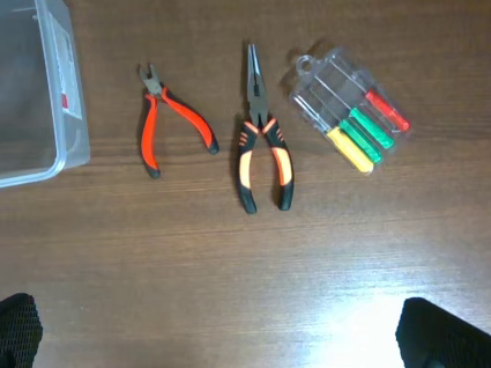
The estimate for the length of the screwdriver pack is 0.14 m.
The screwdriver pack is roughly 0.08 m across.
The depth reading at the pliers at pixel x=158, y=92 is 0.38 m.
